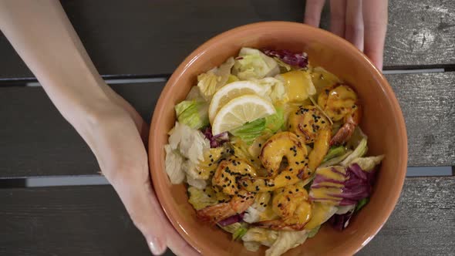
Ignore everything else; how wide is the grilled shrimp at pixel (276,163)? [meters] 0.044 metres.
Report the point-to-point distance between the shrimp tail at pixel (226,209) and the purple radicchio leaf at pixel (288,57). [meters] 0.151 metres.
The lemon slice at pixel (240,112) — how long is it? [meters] 0.055 metres.
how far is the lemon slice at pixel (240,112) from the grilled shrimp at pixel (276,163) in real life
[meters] 0.055 metres.
